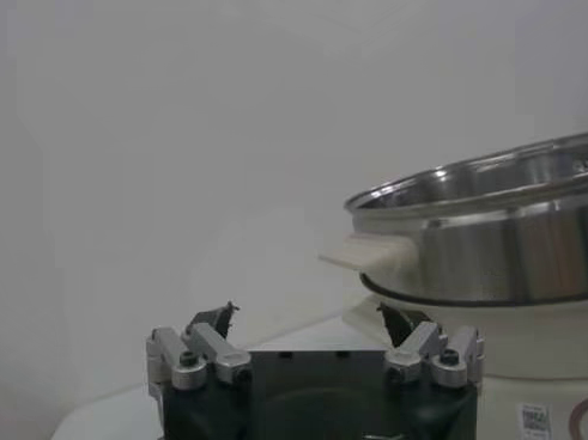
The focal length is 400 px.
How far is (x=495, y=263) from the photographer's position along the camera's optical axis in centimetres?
23.9

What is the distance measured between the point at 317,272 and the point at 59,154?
42.7cm

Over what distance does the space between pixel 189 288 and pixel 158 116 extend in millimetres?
263

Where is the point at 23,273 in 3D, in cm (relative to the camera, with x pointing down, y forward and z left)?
(7.5, 54.3, 38.1)

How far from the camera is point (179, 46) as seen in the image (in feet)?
1.88

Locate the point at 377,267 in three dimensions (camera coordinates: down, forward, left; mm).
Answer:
(32, 269, -57)

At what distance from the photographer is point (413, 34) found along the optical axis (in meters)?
0.68

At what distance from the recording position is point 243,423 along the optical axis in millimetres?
125

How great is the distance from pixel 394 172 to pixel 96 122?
479mm

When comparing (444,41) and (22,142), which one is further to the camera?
(444,41)

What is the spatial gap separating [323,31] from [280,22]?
0.07 metres

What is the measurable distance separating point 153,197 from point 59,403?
0.34m

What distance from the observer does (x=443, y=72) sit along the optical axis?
0.71 meters

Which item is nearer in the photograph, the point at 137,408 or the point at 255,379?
the point at 255,379

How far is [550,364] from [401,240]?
0.383ft

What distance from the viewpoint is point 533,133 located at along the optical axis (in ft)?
2.55

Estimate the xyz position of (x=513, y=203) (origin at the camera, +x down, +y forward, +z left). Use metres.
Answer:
(-0.009, 0.229, -0.127)

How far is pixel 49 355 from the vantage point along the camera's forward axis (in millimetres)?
561

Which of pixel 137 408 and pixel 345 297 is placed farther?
pixel 345 297

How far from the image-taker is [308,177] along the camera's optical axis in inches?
25.48

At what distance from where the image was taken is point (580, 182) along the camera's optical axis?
21.7 centimetres

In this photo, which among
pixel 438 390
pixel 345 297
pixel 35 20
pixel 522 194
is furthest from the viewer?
pixel 345 297

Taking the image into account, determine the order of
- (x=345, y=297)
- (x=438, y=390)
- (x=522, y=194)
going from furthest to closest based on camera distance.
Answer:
(x=345, y=297) > (x=522, y=194) > (x=438, y=390)
